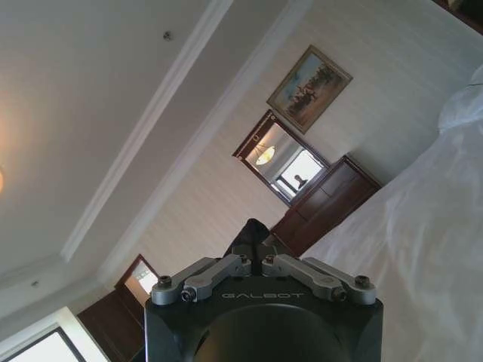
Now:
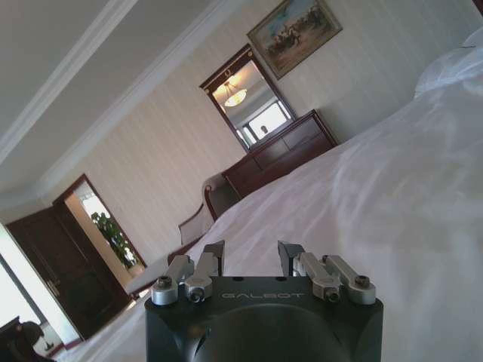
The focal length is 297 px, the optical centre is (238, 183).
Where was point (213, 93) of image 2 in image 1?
[246, 158]
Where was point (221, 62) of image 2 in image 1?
[248, 130]
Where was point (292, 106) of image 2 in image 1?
[323, 155]
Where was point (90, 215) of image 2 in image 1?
[148, 292]
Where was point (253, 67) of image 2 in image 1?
[277, 128]
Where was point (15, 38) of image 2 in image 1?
[80, 152]
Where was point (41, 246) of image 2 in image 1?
[108, 331]
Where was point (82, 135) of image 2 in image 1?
[134, 218]
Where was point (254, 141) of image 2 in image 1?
[292, 192]
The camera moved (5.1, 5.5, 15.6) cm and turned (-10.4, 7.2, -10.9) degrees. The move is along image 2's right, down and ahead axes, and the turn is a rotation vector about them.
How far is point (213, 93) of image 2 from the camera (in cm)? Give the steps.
Same point in image 1: (246, 158)
Lens distortion: small
With the camera's turn undone = (246, 158) rotated by (10.4, -7.2, 10.9) degrees = (218, 101)
Parallax in y = 101 - 93 = 8 px, too small to triangulate
Depth ≈ 347.7 cm
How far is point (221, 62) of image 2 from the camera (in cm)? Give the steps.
Same point in image 1: (248, 130)
Lens distortion: small
With the camera's turn undone = (248, 130) rotated by (10.4, -7.2, 10.9) degrees = (226, 71)
Parallax in y = 71 - 62 = 9 px, too small to triangulate
Depth ≈ 340.2 cm
